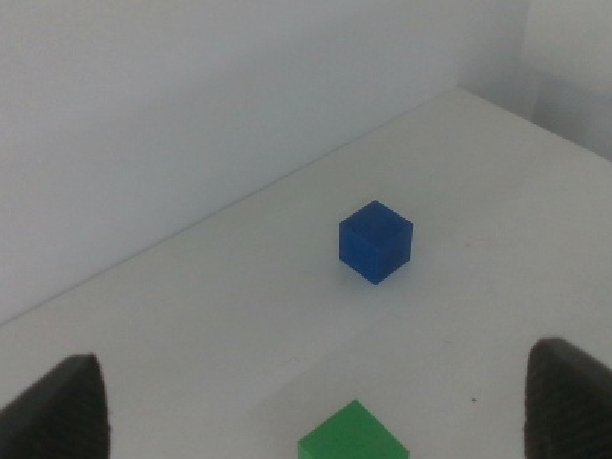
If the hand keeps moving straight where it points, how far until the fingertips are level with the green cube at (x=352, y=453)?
9.8 inches
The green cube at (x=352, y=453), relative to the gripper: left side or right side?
right
